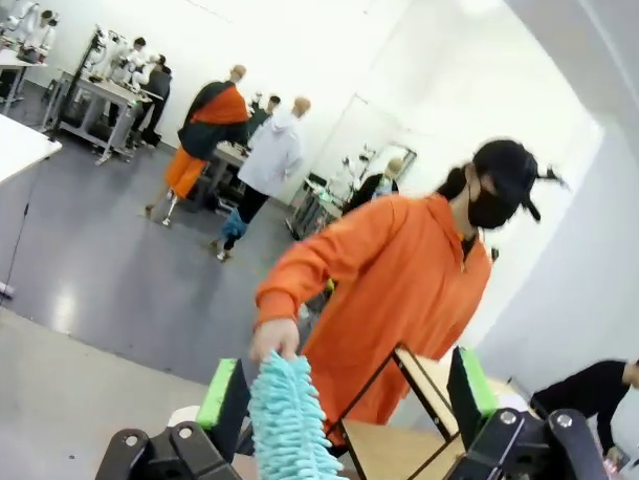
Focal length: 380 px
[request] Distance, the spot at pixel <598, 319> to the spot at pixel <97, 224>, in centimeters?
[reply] 424.8cm
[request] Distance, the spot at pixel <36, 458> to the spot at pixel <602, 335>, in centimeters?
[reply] 401.4cm
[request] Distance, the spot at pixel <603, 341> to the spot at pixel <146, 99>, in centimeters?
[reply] 588.1cm
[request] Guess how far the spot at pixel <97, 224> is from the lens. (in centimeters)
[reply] 279.5cm
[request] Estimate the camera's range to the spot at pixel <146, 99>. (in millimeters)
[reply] 4398mm
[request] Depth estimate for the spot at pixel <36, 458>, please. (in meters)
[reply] 0.957m
